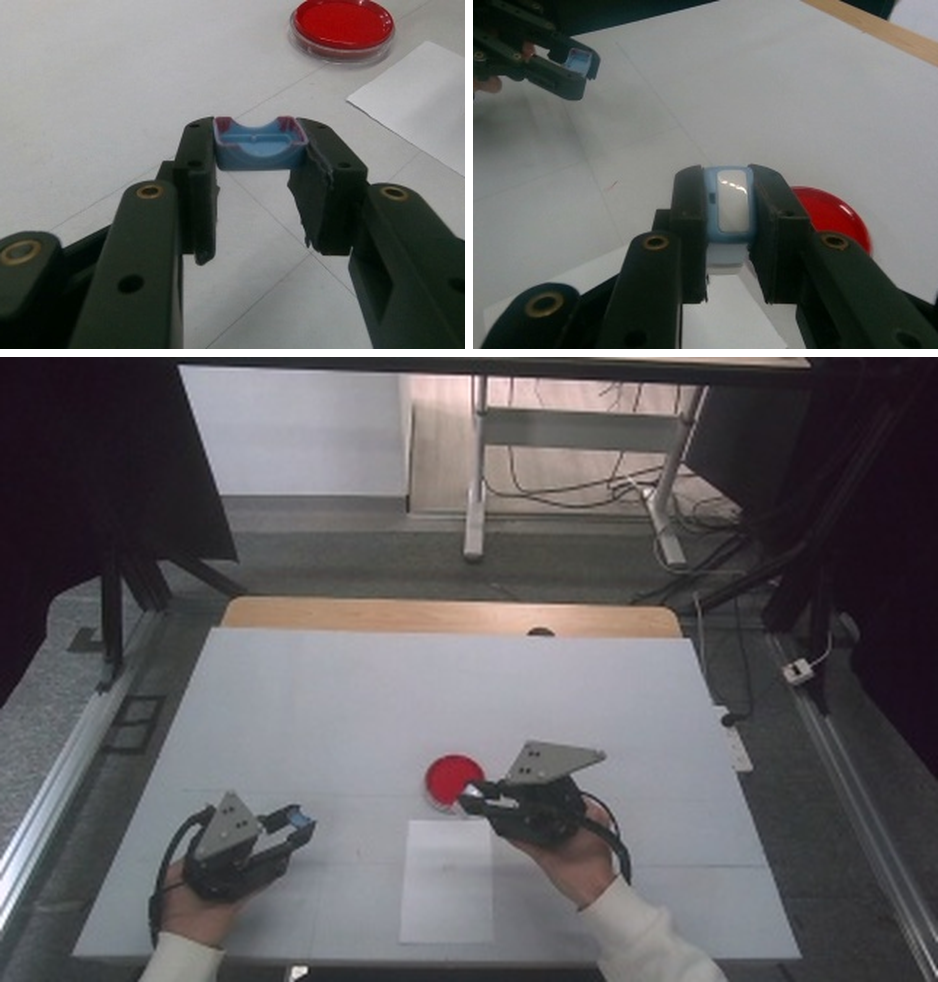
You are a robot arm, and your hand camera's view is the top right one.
[INFO] shallower of the pale blue case at column 727, row 208 and pixel column 590, row 230: The pale blue case at column 727, row 208.
[INFO] depth gap pixel column 568, row 259 vs pixel column 560, row 290: 15.1 cm.
[INFO] estimated depth of pixel column 909, row 40: 44.5 cm.
[INFO] pixel column 597, row 226 camera depth: 22.8 cm.
